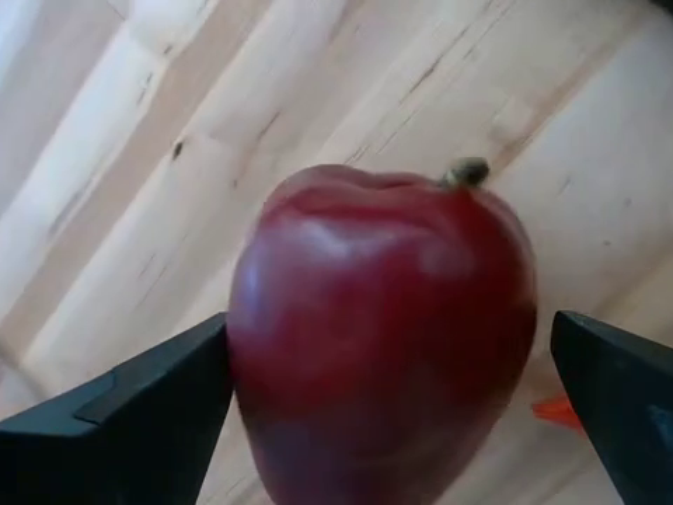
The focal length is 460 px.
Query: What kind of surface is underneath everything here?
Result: Light-colored wood
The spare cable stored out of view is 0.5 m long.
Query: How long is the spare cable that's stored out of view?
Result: The spare cable is 0.5 m long.
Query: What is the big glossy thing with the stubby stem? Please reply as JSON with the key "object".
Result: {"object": "a dark red, rounded fruit or vegetable, possibly an apple or a pepper"}
Query: Does the spot at [136, 463] appear deeper in the image than the spot at [623, 110]?
Result: No.
Query: Compute the depth of the dark red rounded fruit at [382, 337] in camera coordinates.
Result: About 0.077 metres.
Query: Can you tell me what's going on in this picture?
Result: A shiny, dark red, apple-like fruit or vegetable with a short stem sits between two dark gripper fingers above a pale wooden surface.
